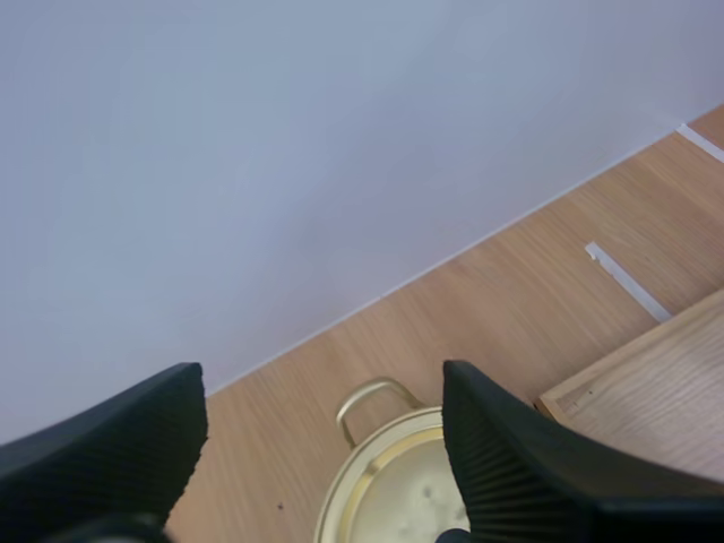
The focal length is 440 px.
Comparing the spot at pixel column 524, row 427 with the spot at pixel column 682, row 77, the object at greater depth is the spot at pixel column 682, row 77.
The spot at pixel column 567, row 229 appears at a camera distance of 41.5 centimeters.
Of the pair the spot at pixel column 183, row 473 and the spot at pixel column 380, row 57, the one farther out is the spot at pixel column 380, row 57.
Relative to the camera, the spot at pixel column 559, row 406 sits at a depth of 31.9 centimeters.
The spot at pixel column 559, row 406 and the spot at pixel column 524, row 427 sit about 27.7 centimeters from each other.
